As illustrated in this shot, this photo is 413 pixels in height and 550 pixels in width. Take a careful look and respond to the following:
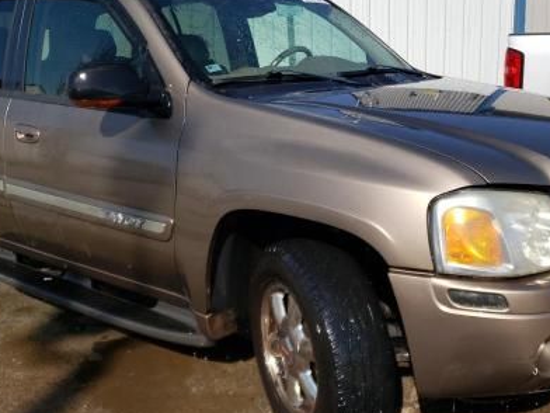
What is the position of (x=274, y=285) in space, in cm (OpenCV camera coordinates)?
(0, 29, 270)

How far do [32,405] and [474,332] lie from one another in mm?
1981

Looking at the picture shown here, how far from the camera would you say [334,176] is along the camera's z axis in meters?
2.35

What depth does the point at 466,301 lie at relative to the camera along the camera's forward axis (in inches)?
85.0

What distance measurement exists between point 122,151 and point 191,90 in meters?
0.40

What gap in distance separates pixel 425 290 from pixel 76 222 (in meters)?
1.75

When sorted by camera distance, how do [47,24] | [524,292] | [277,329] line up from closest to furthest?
[524,292], [277,329], [47,24]

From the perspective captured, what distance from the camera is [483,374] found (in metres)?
2.23

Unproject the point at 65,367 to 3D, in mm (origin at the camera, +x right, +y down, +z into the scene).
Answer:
(-996, 764, 3538)

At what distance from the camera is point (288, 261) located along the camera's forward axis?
8.41 ft

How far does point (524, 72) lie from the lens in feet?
19.7

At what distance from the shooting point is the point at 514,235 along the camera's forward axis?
218 cm

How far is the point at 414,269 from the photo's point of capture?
220 cm

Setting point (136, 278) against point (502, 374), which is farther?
point (136, 278)

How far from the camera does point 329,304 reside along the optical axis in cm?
243

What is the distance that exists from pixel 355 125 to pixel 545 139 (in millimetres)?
637

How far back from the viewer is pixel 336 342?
240cm

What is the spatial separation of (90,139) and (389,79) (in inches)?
55.0

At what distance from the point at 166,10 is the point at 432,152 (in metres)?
1.45

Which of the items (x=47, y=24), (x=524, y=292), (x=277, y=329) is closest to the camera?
(x=524, y=292)

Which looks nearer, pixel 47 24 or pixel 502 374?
pixel 502 374

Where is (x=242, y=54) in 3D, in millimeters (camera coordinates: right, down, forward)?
(-143, -664, 3227)
